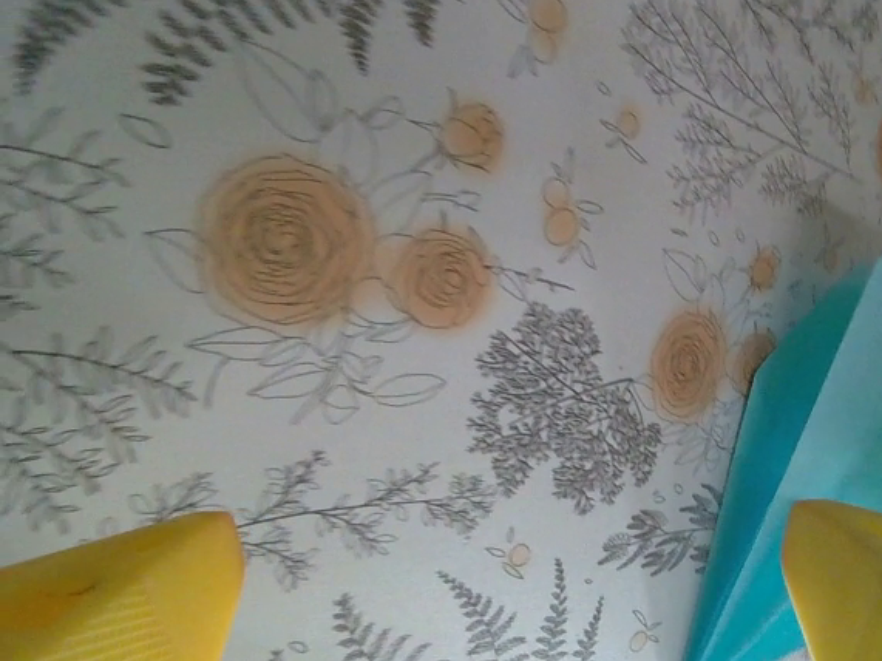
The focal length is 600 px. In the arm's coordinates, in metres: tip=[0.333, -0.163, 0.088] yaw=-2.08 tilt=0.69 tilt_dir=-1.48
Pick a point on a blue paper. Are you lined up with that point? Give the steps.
Blue paper: at (867, 414)
Where the gripper would land if it went straight down: (351, 433)
Error right in the picture ≈ 0.183 m
Error up in the picture ≈ -0.017 m (as if seen from straight overhead; perspective puts the point's pixel above the landing spot)
Picture right, in the arm's axes = (cos(yaw), sin(yaw)) = (cos(-2.08), sin(-2.08)) = (-0.487, -0.873)
Picture up, in the arm's axes = (-sin(yaw), cos(yaw)) = (0.873, -0.487)
Move = error right · picture right + error up · picture up = 0.183 · (-0.487, -0.873) + (-0.017) · (0.873, -0.487) = (-0.104, -0.151) m
Target = tip + move = (0.333, -0.163) + (-0.104, -0.151) = (0.229, -0.314) m
Distance to move = √((-0.104)² + (-0.151)²) = 0.183 m
Lined up (within 0.02 m)? 0.183 ≥ 0.02, so no
